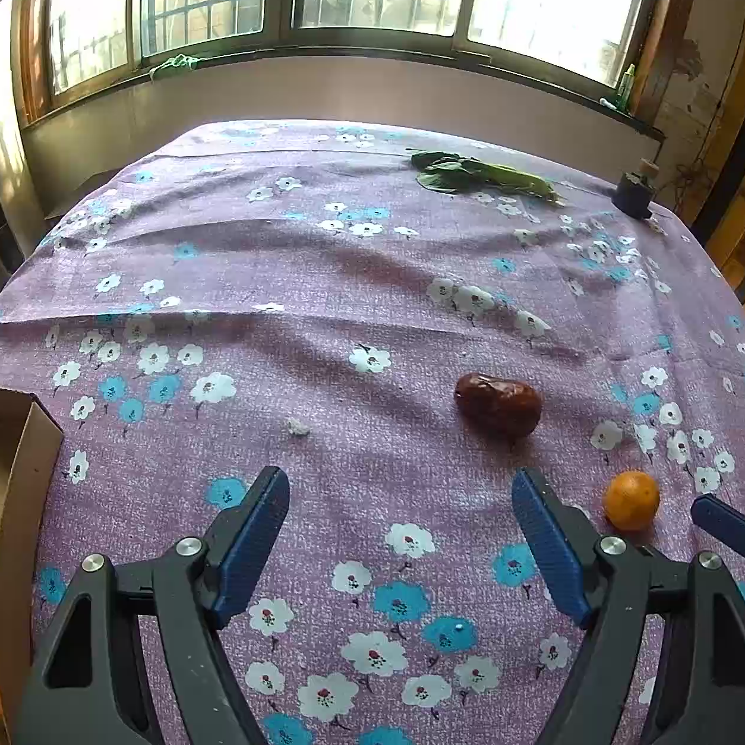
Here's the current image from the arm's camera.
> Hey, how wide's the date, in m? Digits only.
0.029
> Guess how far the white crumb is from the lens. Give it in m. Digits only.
0.180
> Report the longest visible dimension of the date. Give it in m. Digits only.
0.046
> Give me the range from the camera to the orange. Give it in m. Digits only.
0.154
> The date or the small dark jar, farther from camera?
small dark jar
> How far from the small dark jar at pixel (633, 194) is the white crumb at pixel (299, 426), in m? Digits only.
0.549
